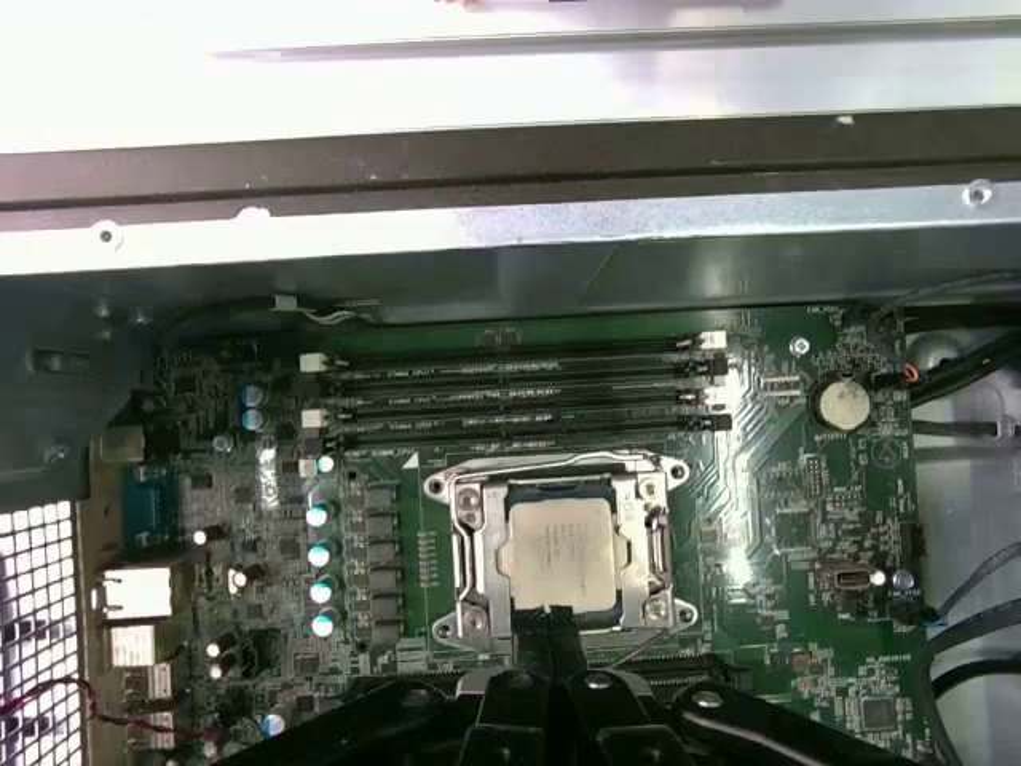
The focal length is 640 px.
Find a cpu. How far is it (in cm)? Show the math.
Position in the image: (559, 548)
Opposite edges: (501, 555), (614, 555)
Size in pixels = 614 − 501 = 113 px
Real size ≈ 4.4 cm
Distance from the camera = focal length × real size / size in pixels = 640 × 4.4 / 113 = 24.9 cm
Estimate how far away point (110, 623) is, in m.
0.228
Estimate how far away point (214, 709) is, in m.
0.250
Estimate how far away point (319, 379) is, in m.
0.256
